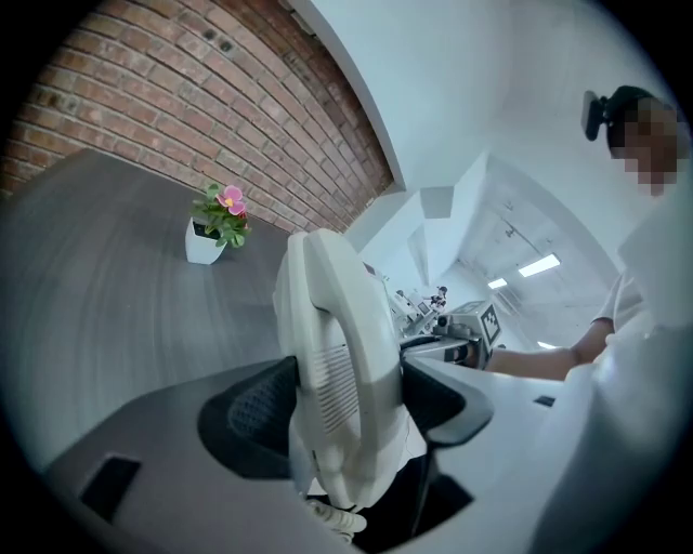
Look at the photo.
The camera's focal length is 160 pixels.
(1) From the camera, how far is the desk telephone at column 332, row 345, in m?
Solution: 0.108 metres.
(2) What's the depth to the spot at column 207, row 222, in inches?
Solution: 9.4 inches.
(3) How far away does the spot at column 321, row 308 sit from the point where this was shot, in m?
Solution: 0.108 metres.
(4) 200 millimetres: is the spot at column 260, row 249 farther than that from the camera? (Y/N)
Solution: Y.
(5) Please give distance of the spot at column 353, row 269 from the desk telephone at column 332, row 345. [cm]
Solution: 5.4 centimetres.
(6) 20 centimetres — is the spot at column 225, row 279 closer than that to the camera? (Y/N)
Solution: N.
